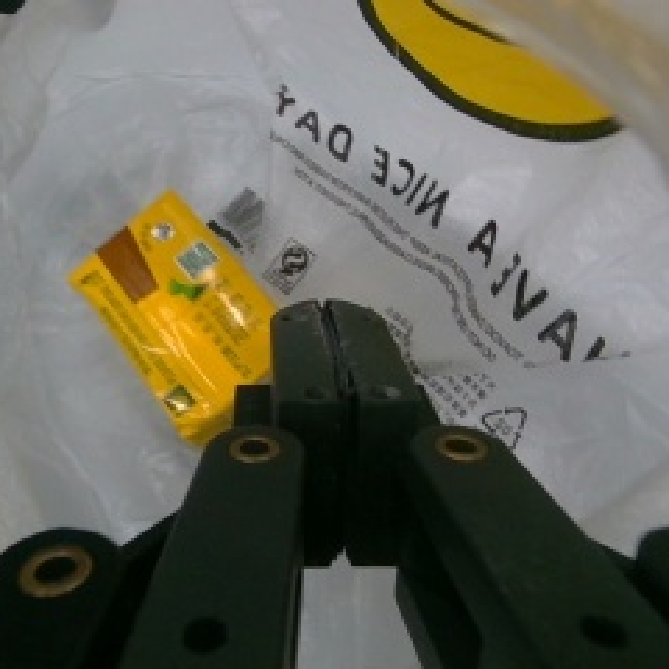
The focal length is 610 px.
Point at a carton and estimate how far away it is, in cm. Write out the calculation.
Position in the image: (177, 316)
Endpoints: (132, 360), (246, 270)
Size in the image = √((246 − 132)² + (360 − 270)²) = 145 px
True size ≈ 3.9 cm
Distance = focal length × true size / size in the image = 610 × 3.9 / 145 = 16.4 cm
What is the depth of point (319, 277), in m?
0.268
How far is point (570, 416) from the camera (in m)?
0.227
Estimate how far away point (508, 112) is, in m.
0.190
